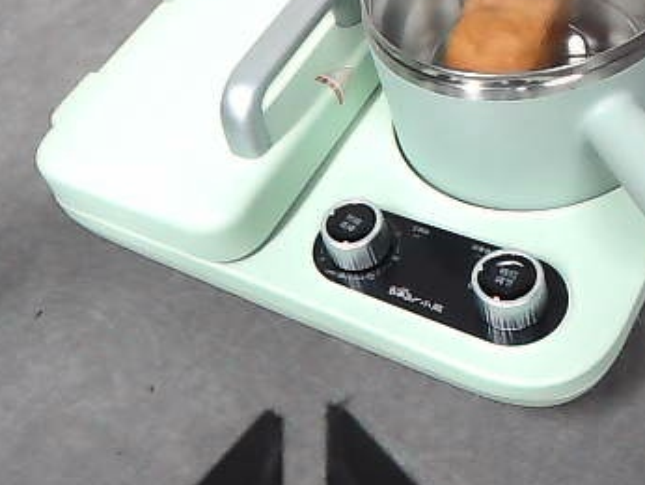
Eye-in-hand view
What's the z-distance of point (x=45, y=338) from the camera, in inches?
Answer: 20.9 inches
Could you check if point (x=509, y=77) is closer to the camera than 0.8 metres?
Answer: Yes
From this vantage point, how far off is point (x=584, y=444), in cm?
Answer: 40.4 centimetres
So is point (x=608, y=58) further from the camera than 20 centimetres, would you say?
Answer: Yes
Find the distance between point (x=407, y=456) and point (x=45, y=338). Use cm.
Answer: 24.8 centimetres
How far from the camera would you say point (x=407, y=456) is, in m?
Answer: 0.422 metres
